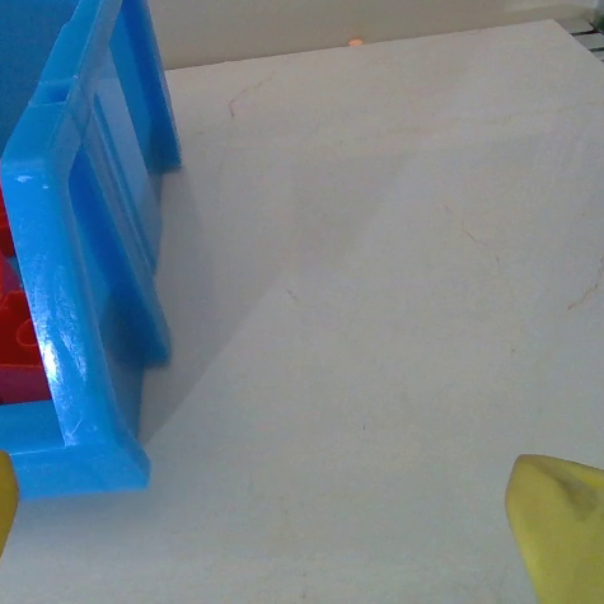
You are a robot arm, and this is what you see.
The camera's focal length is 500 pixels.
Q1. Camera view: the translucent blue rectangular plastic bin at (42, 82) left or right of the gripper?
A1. Left

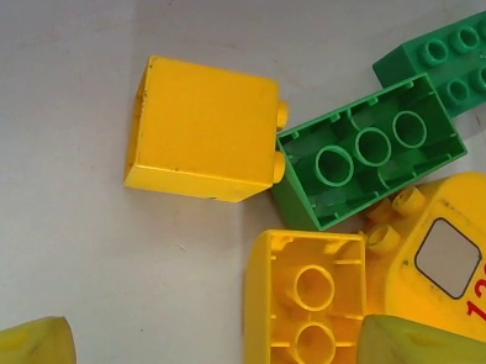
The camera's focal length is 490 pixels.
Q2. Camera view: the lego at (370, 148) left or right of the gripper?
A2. Right

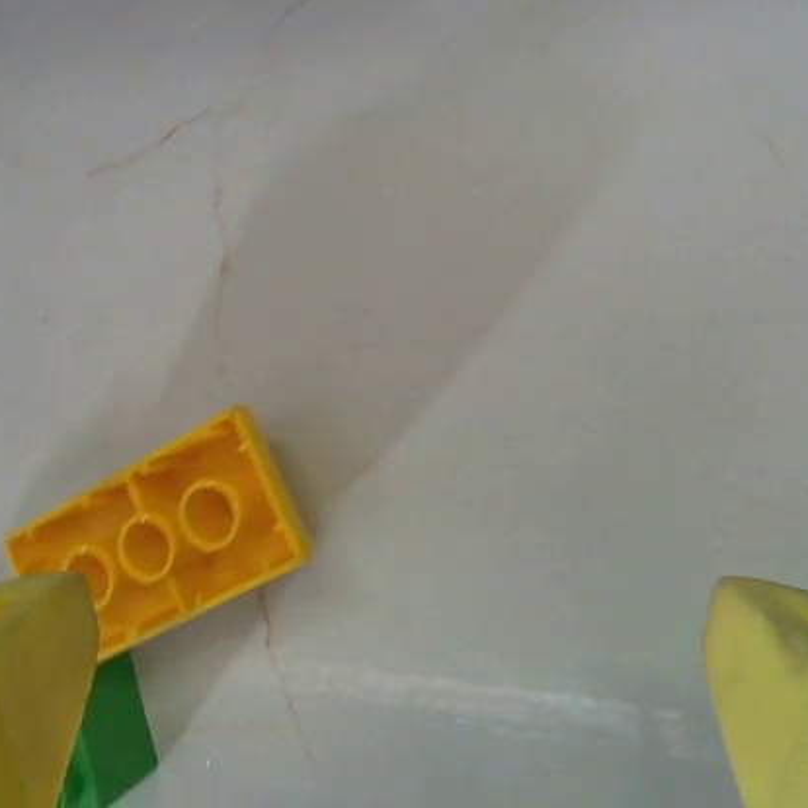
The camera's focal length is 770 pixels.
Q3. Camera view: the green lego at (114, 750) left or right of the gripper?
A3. Left

